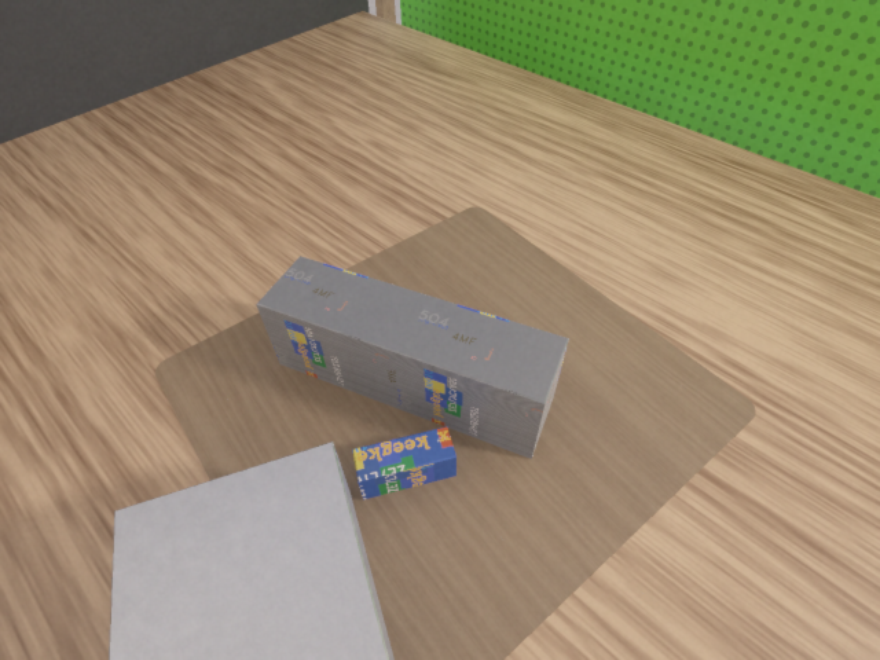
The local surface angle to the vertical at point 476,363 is 90°.
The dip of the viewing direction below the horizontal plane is 49°.
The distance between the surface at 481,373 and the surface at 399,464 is 6.5 cm.
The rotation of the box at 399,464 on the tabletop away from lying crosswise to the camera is 15°.
